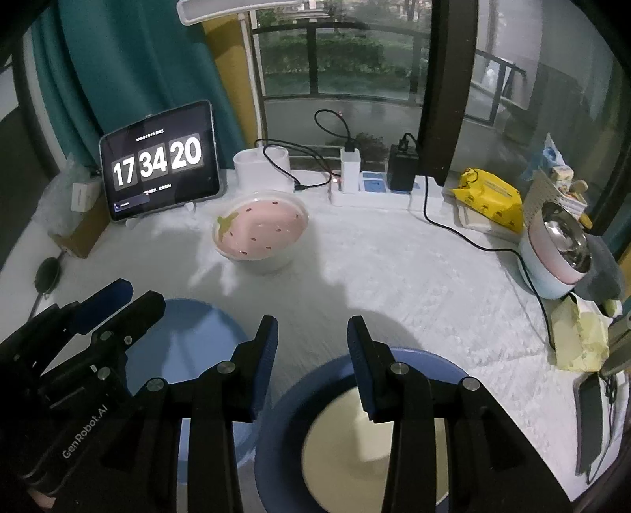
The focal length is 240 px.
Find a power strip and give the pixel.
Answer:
(375, 190)

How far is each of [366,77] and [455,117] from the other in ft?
0.648

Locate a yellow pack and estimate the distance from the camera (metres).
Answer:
(489, 197), 0.299 metres

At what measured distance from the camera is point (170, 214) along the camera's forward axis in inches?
14.98

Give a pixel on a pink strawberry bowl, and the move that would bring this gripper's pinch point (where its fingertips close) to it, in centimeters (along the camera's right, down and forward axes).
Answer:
(260, 231), offset (-7.3, -7.4, 20.5)

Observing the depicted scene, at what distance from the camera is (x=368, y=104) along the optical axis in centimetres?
43.1

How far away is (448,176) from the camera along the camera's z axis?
1.584 ft

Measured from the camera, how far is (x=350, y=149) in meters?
0.330

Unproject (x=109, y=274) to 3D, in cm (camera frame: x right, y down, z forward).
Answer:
(-33.8, 2.7, 30.0)

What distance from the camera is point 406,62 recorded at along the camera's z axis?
340 mm

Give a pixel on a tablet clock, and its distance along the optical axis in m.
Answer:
(158,162), 0.342 m

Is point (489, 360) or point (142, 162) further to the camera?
point (142, 162)

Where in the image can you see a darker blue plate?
(284, 414)

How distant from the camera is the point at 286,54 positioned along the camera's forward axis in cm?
35.2

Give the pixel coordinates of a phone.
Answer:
[592, 422]

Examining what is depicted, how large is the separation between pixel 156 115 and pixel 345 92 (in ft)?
1.220

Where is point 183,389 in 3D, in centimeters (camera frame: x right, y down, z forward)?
(-4.5, 4.6, 6.7)

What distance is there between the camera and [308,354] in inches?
9.28

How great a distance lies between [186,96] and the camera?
31.0cm

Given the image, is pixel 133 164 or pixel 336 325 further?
pixel 133 164

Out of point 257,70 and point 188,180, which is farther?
point 188,180

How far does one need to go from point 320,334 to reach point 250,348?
168 millimetres

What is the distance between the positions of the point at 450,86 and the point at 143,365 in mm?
637
